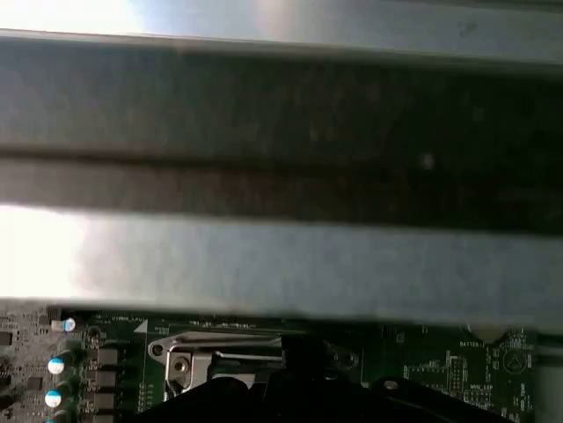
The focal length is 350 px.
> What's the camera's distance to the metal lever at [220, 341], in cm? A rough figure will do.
Around 17 centimeters.
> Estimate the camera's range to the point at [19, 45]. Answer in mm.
Around 195 millimeters.
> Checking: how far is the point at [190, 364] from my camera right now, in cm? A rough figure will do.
Around 16 centimeters.
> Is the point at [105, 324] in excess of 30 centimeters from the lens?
No.
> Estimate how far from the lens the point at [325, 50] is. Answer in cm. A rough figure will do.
Around 20 centimeters.
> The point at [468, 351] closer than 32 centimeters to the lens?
Yes.
